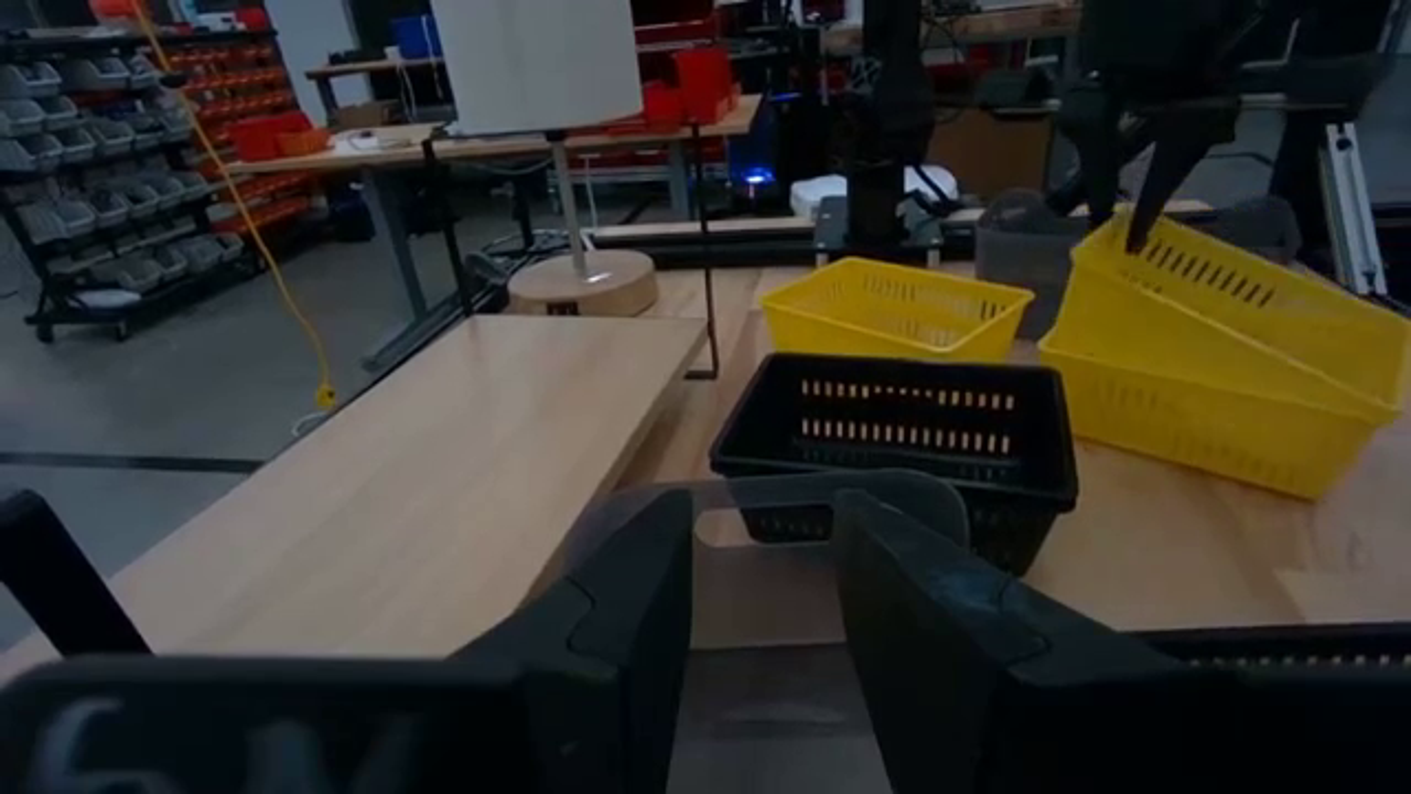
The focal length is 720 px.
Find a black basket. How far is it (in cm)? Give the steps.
Pixel: (962, 422)
Edges: (754, 378), (1076, 486)
Span in pixels = √((1076 − 754)² + (486 − 378)²) = 340 px
True span ≈ 17.0 cm
Depth = focal length × true span ÷ span in pixels = 720 × 17.0 ÷ 340 = 36.0 cm
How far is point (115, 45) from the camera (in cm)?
346.3
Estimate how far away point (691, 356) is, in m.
0.472
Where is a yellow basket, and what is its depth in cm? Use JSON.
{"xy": [1226, 362], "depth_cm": 35.3}
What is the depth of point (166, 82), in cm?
331.9
